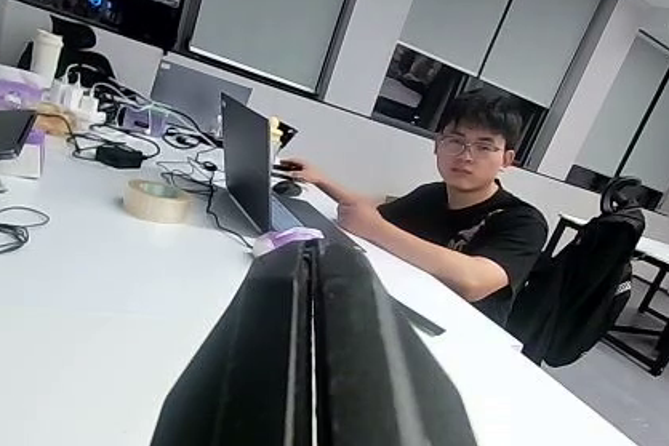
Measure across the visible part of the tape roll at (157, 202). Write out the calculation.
True size ≈ 11.2 cm
Edge pixels: (124, 196), (190, 207)
Size in the image = √((190 - 124)² + (207 - 196)²) = 67 px
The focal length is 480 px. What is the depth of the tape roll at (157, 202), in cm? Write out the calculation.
Distance = focal length · true size / size in the image = 480 · 11.2 / 67 = 80.2 cm
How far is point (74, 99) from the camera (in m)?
1.290
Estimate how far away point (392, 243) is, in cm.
107.6
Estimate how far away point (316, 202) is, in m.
1.306
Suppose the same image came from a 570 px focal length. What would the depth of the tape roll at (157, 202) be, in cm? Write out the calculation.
Distance = focal length · true size / size in the image = 570 · 11.2 / 67 = 95.3 cm
